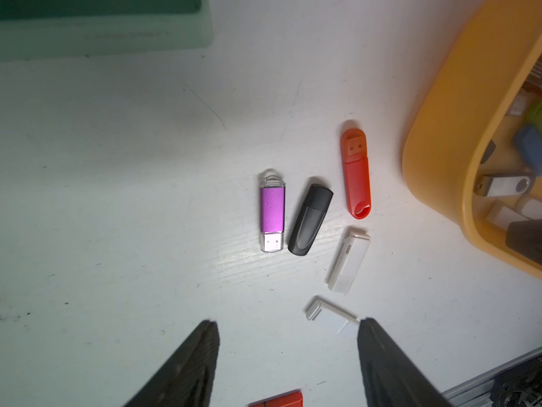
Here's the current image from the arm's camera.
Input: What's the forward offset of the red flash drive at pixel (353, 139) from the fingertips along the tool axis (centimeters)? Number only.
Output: 9.2
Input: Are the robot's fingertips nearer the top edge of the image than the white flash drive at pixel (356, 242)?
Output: no
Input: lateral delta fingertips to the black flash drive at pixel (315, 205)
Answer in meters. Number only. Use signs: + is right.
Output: +0.017
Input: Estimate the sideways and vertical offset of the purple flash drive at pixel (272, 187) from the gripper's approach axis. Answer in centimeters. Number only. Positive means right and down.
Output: (-1.3, -2.7)
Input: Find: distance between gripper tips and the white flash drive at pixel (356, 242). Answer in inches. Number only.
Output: 4.1
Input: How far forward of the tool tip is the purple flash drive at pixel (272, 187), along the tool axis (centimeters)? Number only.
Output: 7.7
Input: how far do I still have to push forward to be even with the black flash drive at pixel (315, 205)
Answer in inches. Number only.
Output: 3.2
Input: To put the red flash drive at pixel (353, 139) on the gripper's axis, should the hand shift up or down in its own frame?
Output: up
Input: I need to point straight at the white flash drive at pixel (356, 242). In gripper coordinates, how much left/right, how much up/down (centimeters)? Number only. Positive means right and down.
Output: (+5.2, +2.2)
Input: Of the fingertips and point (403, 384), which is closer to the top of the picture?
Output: the fingertips
